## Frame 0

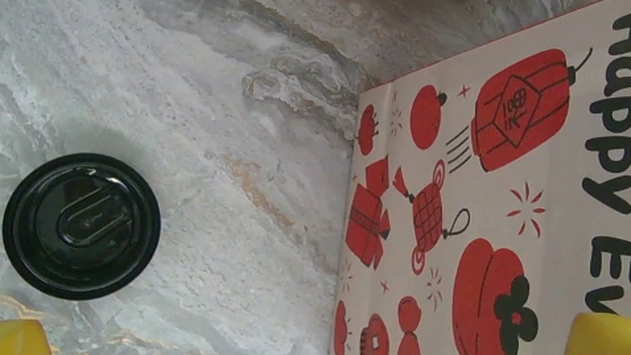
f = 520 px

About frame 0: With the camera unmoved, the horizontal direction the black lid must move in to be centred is right.
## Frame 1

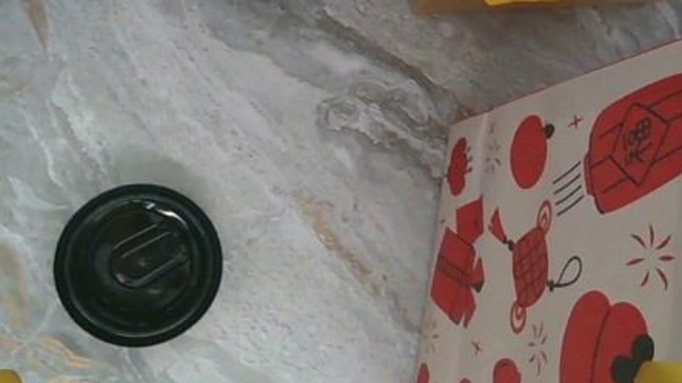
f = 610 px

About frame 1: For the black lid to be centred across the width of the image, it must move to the right.
